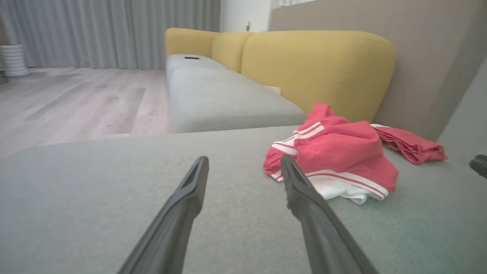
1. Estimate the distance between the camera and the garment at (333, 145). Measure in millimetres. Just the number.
273
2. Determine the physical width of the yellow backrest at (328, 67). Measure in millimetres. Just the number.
370
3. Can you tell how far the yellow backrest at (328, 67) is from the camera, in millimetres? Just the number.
755
